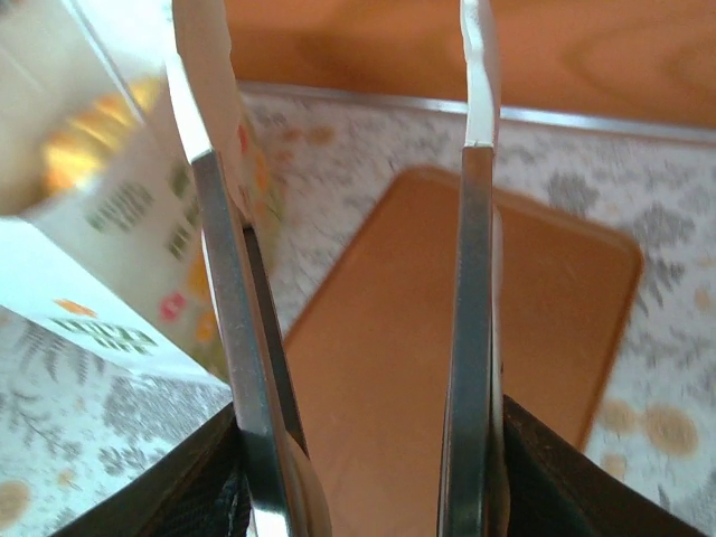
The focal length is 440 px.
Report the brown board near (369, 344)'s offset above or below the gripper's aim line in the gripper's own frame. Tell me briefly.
Go 0.173 m down.
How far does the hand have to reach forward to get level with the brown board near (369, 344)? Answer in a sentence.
Projected onto the approach axis, the distance from the fingertips to the brown board near (369, 344) comes to 0.265 m.
